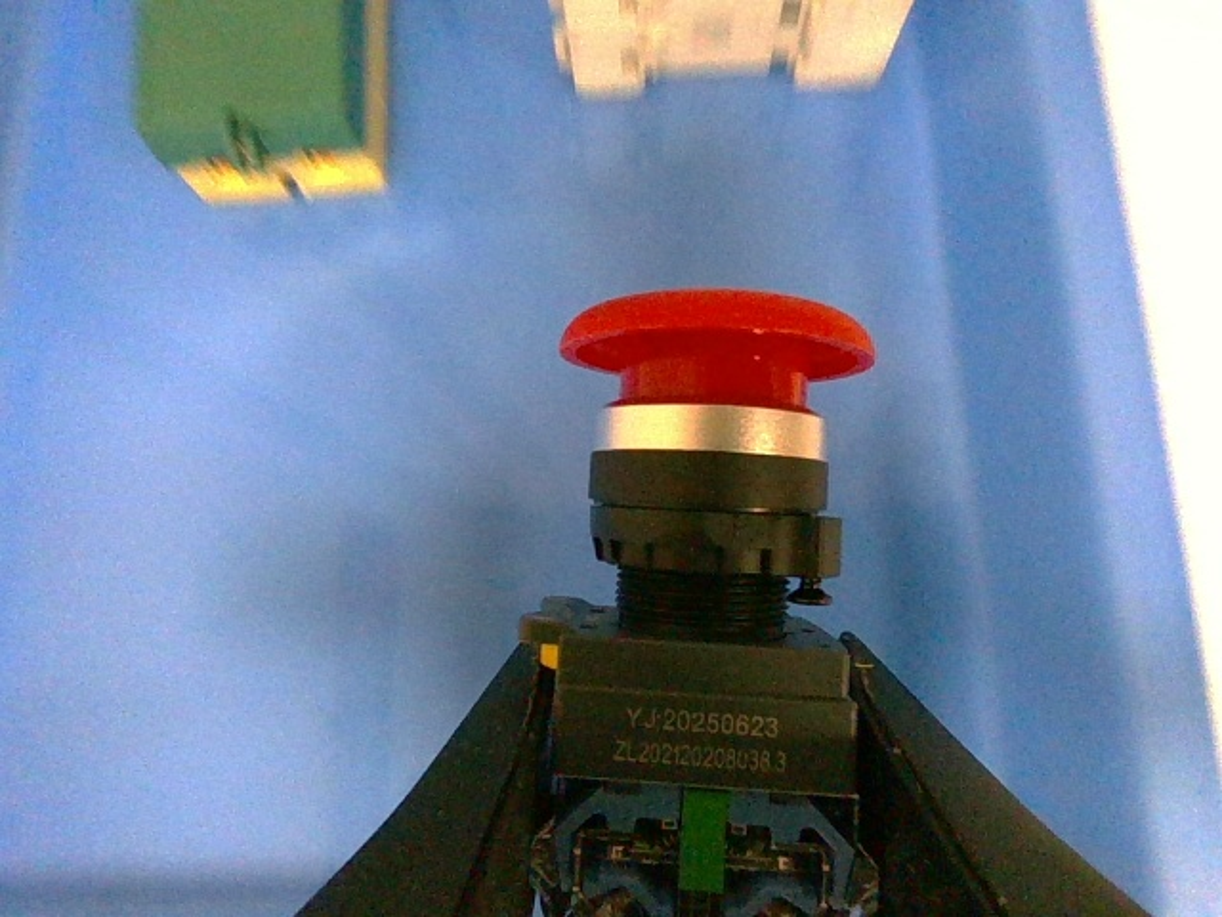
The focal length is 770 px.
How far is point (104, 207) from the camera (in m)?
0.184
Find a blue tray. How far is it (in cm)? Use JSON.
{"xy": [287, 476], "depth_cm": 17.0}
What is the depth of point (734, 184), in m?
0.180
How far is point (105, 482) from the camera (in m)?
0.170
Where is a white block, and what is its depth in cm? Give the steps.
Location: (726, 39)
Endpoints: (556, 48), (892, 48)
Apparent size = 892 - 556 = 336 px
Actual size: about 7.7 cm
Distance = focal length * actual size / apparent size = 770 * 7.7 / 336 = 17.6 cm
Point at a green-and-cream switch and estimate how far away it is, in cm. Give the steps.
Location: (258, 94)
Endpoints: (134, 102), (388, 102)
Apparent size = 388 - 134 = 254 px
Actual size: about 5.3 cm
Distance = focal length * actual size / apparent size = 770 * 5.3 / 254 = 16.1 cm
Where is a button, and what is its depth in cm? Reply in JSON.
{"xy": [716, 440], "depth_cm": 8.1}
